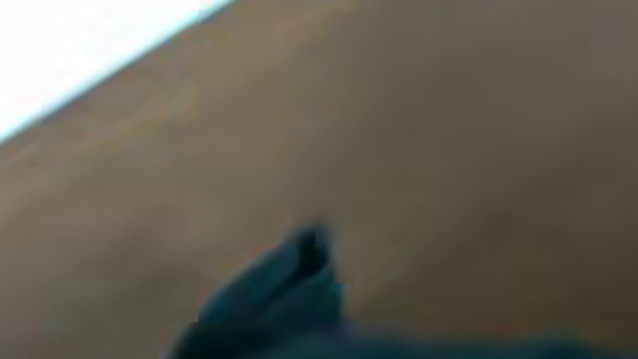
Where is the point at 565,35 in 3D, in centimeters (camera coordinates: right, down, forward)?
(7.0, -4.2, 23.9)

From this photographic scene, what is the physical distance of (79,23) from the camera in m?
0.227

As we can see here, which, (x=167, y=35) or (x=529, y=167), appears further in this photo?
(x=167, y=35)

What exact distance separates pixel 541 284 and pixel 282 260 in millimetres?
64

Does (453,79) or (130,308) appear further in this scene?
(453,79)

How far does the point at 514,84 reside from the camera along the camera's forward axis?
0.233 meters

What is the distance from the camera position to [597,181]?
217mm

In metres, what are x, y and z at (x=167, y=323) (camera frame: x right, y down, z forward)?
(-0.040, 0.038, 0.207)

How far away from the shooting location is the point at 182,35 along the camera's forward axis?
0.828ft

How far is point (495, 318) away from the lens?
202 millimetres

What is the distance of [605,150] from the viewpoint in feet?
0.724

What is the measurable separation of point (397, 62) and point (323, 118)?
0.093 ft

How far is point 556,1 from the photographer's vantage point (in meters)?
0.245

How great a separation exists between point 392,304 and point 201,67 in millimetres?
95

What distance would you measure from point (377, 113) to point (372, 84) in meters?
0.010

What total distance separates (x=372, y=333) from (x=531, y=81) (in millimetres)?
86

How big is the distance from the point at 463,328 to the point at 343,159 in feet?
0.183

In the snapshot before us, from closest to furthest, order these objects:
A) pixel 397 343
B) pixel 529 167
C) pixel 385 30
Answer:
pixel 397 343
pixel 529 167
pixel 385 30

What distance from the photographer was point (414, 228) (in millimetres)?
215

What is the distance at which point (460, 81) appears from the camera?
23.5cm

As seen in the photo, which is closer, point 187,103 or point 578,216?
point 578,216

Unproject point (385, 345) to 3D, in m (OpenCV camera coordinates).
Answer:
(0.015, 0.040, 0.199)

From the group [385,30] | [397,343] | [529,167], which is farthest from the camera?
[385,30]
